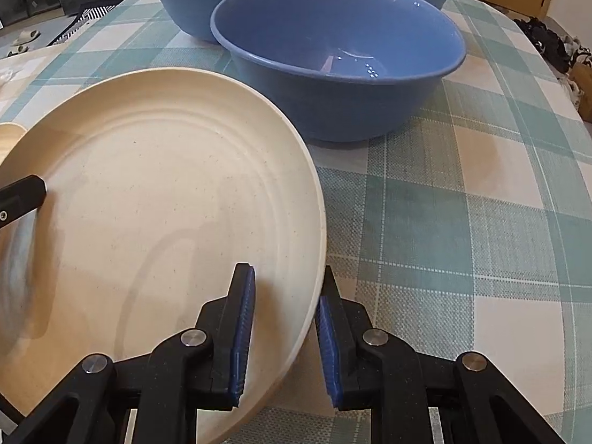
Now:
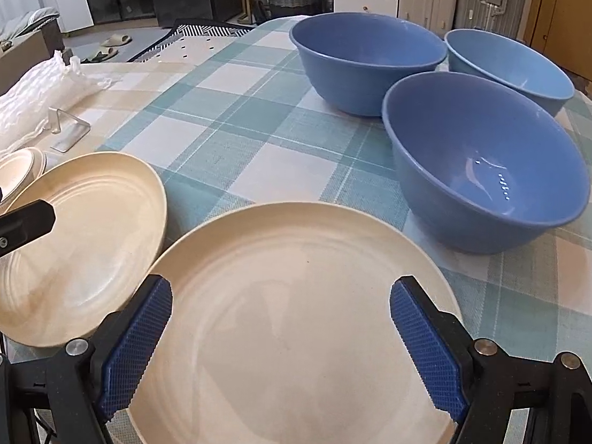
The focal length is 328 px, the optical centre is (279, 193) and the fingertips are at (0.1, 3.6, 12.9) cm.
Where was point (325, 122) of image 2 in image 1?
[192, 55]
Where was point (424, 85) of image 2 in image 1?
out of view
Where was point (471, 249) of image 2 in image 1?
[338, 138]
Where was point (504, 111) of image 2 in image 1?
[361, 1]
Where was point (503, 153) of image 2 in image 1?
[367, 41]
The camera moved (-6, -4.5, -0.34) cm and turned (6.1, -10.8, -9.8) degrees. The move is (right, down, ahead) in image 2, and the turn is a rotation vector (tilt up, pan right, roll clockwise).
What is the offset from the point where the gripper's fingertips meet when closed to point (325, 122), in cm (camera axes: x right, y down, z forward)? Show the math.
Match in image 1: (192, 55)
Lens distortion: too large to triangulate
Estimated depth ≈ 35.5 cm
Right of the camera ≈ 5.2 cm
Down from the camera ≈ -7.9 cm
From the fingertips = (right, down, depth) − fingertips = (5.2, -7.9, 35.5) − (0.1, 3.6, 12.9) = (5.1, -11.5, 22.6) cm
Would closing now pinch that exact spot? no
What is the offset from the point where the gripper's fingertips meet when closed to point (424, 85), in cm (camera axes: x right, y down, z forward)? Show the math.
Match in image 1: out of view, so can't triangulate
Estimated depth ≈ 25.2 cm
Right of the camera ≈ 12.5 cm
Down from the camera ≈ -9.4 cm
From the fingertips = (right, down, depth) − fingertips = (12.5, -9.4, 25.2) − (0.1, 3.6, 12.9) = (12.4, -13.0, 12.3) cm
Would closing now pinch that exact spot? no
